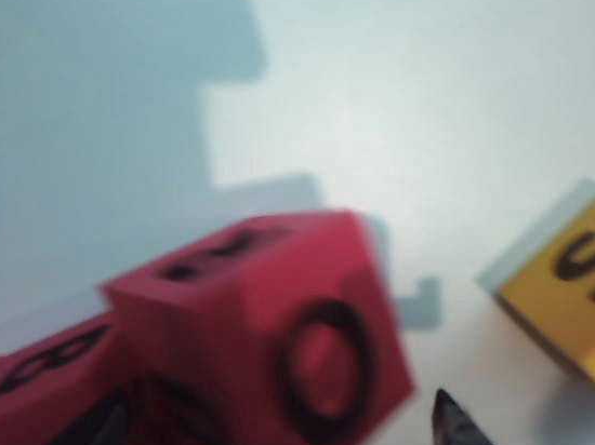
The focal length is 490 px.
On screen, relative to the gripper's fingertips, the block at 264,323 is higher.
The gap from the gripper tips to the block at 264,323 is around 0.6 inches.
